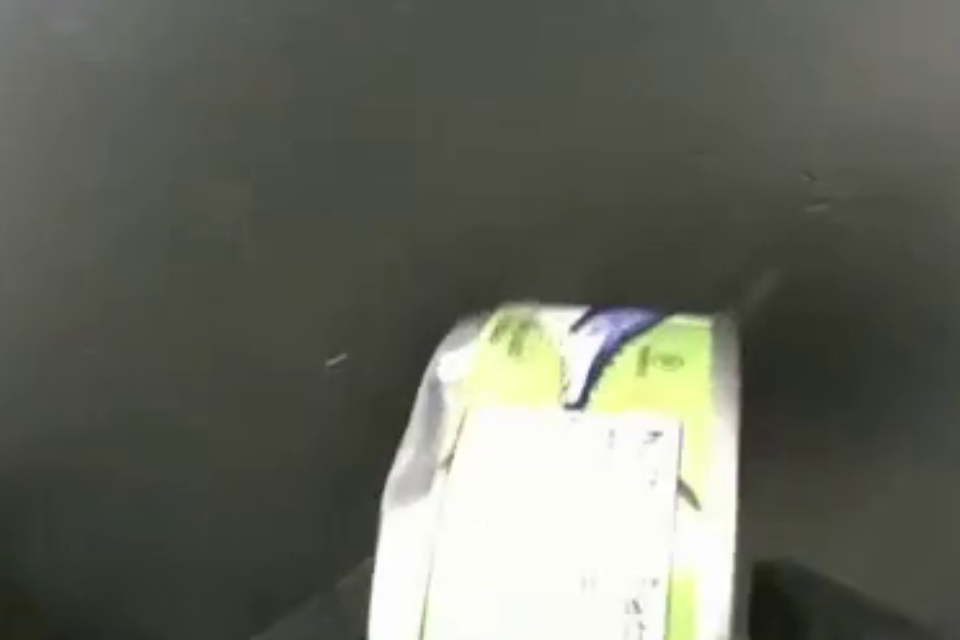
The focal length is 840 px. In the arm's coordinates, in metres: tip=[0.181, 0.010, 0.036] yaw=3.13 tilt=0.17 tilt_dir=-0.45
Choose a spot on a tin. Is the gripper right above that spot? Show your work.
Tin: at (574, 620)
Going straight down, the gripper lands at: (582, 592)
Error right in the picture ≈ 0.001 m
Error up in the picture ≈ 0.013 m, ignoring height (the point only appears below the landing spot because of the viewpoint)
Picture right, in the arm's axes = (cos(yaw), sin(yaw)) = (cos(3.13), sin(3.13)) = (-1.000, 0.012)
Picture up, in the arm's axes = (-sin(yaw), cos(yaw)) = (-0.012, -1.000)
Move = error right × picture right + error up × picture up = 0.001 × (-1.000, 0.012) + 0.013 × (-0.012, -1.000) = (-0.001, -0.013) m
Goal = tip + move = (0.181, 0.010) + (-0.001, -0.013) = (0.180, -0.003) m
Distance to move = √((-0.001)² + (-0.013)²) = 0.013 m
Lined up (within 0.02 m)? 0.013 < 0.02, so yes
